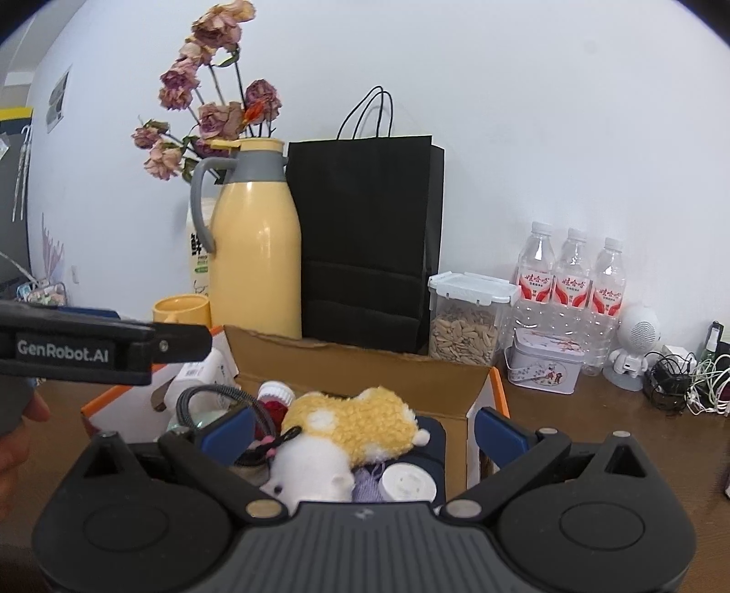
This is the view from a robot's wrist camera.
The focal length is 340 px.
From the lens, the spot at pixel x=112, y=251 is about 37.9 in away.
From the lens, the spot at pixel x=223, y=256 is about 16.3 in away.
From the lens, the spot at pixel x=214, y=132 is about 16.5 in away.
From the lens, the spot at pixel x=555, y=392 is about 16.7 in away.
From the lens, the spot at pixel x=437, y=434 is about 11.7 in away.
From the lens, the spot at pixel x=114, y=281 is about 39.4 in away.
